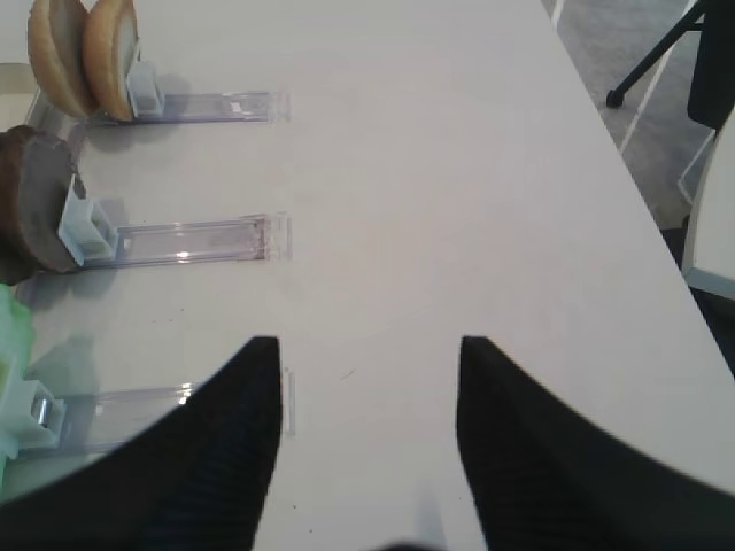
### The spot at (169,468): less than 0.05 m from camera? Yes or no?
No.

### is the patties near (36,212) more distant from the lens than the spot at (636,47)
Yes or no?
No.

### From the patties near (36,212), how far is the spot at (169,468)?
Around 262 mm.

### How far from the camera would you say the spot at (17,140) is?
Around 280 mm.

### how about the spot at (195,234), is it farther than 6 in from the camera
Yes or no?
Yes.

